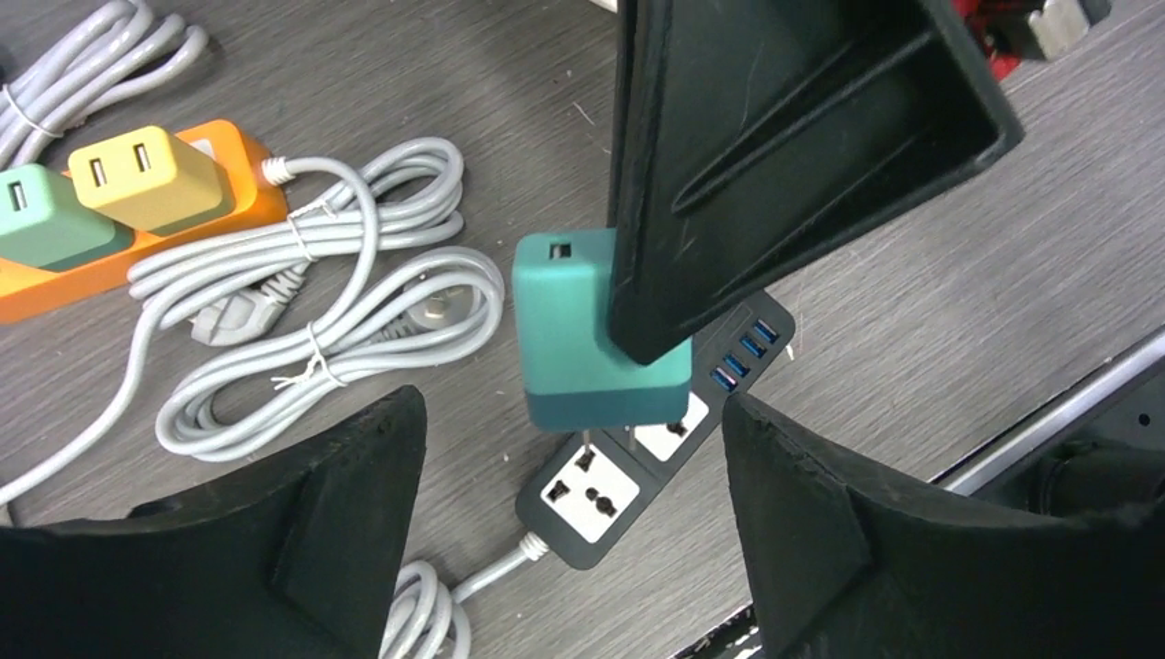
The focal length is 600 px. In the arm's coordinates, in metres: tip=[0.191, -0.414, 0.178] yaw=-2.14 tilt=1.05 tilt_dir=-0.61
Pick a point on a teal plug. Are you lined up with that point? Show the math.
Teal plug: at (592, 390)
Going straight down, the gripper lands at: (572, 404)
Offset right in the image ≈ 0.004 m
Offset up in the image ≈ 0.003 m
Image right, in the arm's axes = (cos(yaw), sin(yaw)) = (cos(-2.14), sin(-2.14)) = (-0.539, -0.842)
Image up, in the arm's axes = (-sin(yaw), cos(yaw)) = (0.842, -0.539)
Move = offset right · image right + offset up · image up = 0.004 · (-0.539, -0.842) + 0.003 · (0.842, -0.539) = (0.000, -0.005) m
Target = tip + move = (0.191, -0.414) + (0.000, -0.005) = (0.191, -0.419) m
Length of the move = √(0.000² + (-0.005)²) = 0.005 m
Lined up (within 0.02 m)? 0.005 < 0.02, so yes
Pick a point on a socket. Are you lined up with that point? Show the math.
Socket: at (640, 456)
Going straight down, the gripper lands at: (572, 404)
Offset right in the image ≈ 0.038 m
Offset up in the image ≈ -0.016 m
Image right, in the arm's axes = (cos(yaw), sin(yaw)) = (cos(-2.14), sin(-2.14)) = (-0.539, -0.842)
Image up, in the arm's axes = (-sin(yaw), cos(yaw)) = (0.842, -0.539)
Move = offset right · image right + offset up · image up = 0.038 · (-0.539, -0.842) + (-0.016) · (0.842, -0.539) = (-0.034, -0.023) m
Target = tip + move = (0.191, -0.414) + (-0.034, -0.023) = (0.157, -0.437) m
Length of the move = √((-0.034)² + (-0.023)²) = 0.041 m
Lined up (within 0.02 m)? 0.041 ≥ 0.02, so no
